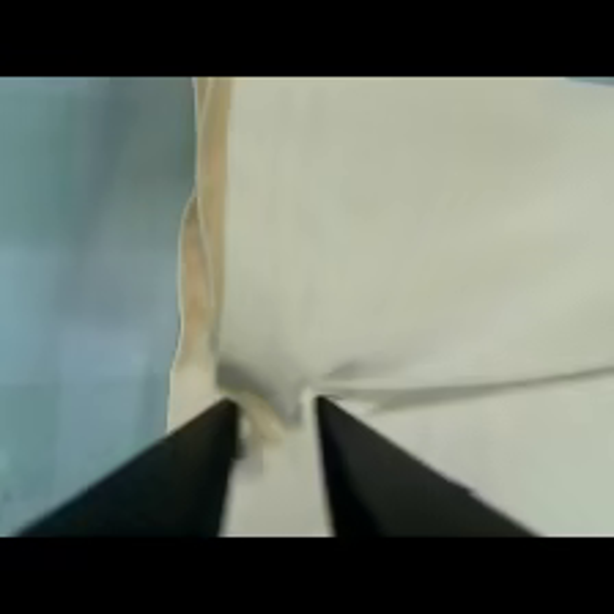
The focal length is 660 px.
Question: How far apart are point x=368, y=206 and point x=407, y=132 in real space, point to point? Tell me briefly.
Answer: The distance of point x=368, y=206 from point x=407, y=132 is about 27mm.

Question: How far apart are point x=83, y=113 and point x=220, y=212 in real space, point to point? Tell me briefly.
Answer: The distance of point x=83, y=113 from point x=220, y=212 is about 48mm.

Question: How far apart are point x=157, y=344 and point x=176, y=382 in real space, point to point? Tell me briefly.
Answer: The distance of point x=157, y=344 from point x=176, y=382 is about 16mm.

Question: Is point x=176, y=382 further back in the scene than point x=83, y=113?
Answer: Yes

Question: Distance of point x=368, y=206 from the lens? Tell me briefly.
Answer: Point x=368, y=206 lies at roughly 220mm from the camera.

